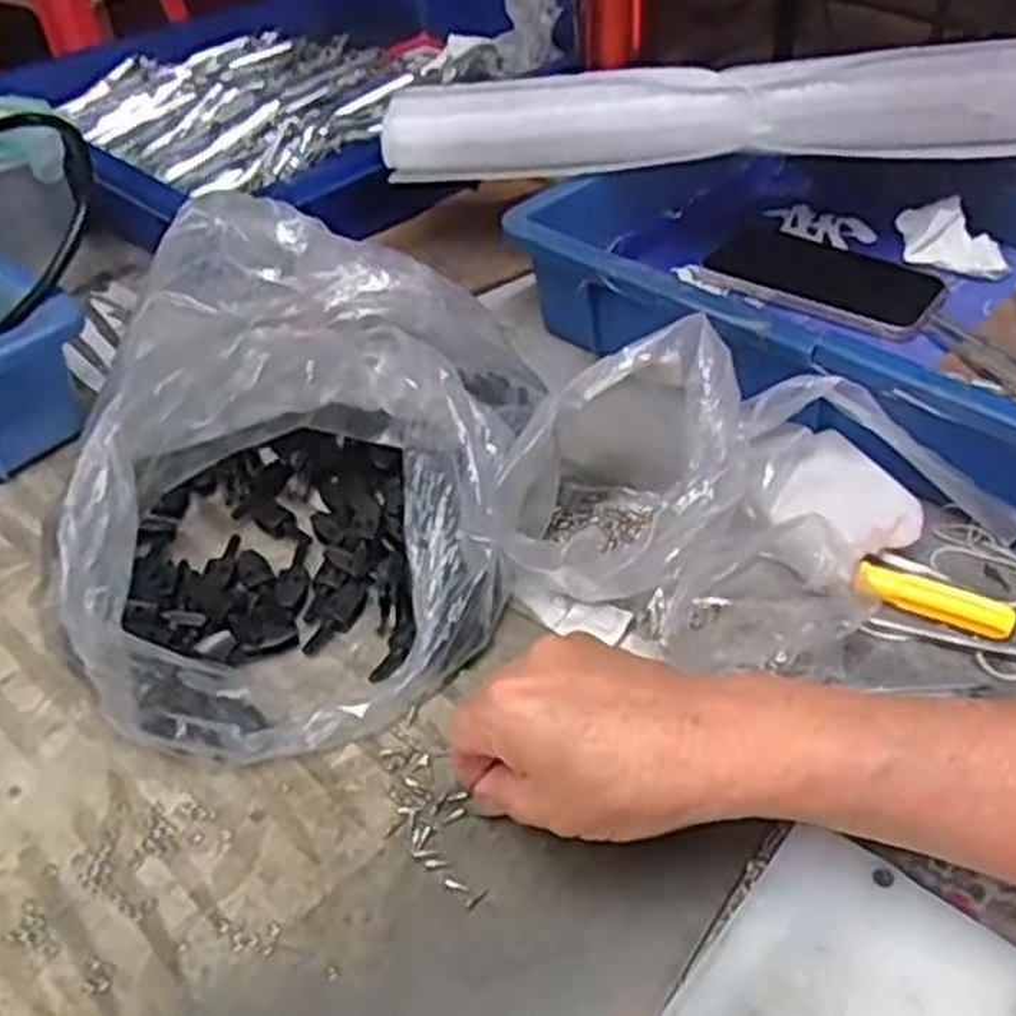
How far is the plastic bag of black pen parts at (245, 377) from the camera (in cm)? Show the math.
Opposite edges: (377, 244), (187, 756)
Real size: about 23.5 cm
Size in the image = sqrt((377 - 187)^2 + (756 - 244)^2) = 546 px
Focal length: about 1030 px
Depth = focal length * real size / size in the image = 1030 * 23.5 / 546 = 44.3 cm
